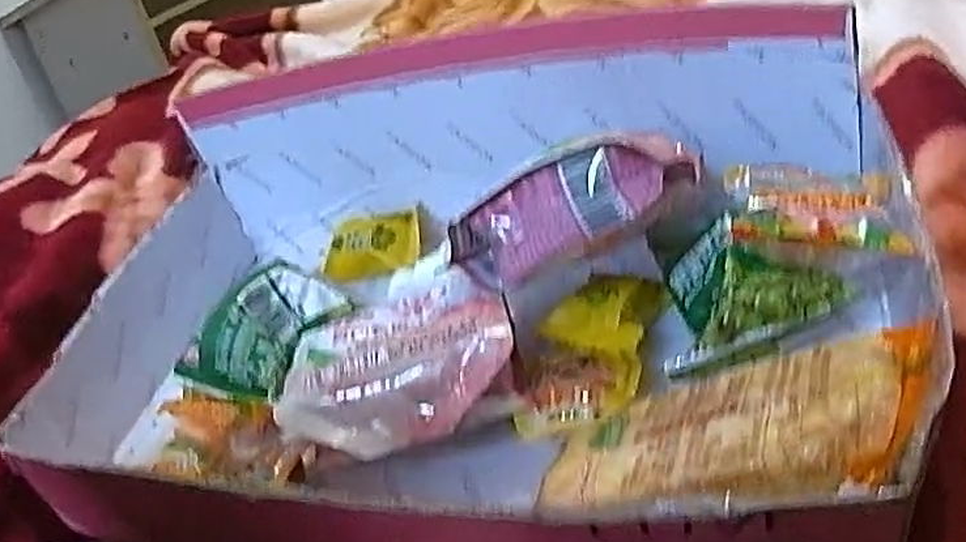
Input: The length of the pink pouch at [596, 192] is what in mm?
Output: Approximately 72 mm.
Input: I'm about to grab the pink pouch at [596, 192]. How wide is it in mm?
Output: Approximately 28 mm.
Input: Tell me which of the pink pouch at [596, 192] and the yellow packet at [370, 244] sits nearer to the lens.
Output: The pink pouch.
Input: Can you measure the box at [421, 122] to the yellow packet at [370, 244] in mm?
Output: Approximately 54 mm.
